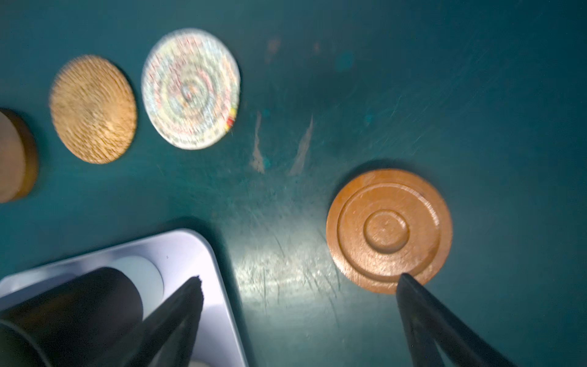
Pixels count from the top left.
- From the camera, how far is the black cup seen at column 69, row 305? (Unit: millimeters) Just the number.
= 155
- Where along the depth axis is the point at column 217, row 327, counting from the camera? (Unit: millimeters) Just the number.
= 231
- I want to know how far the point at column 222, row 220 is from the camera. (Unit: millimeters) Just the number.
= 221
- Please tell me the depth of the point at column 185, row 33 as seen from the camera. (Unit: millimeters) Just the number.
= 202
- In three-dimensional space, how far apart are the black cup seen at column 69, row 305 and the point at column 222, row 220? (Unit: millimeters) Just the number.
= 121
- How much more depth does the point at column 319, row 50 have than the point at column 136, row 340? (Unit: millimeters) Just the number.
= 128
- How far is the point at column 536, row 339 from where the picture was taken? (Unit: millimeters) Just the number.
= 188
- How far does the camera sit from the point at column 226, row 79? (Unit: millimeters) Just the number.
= 199
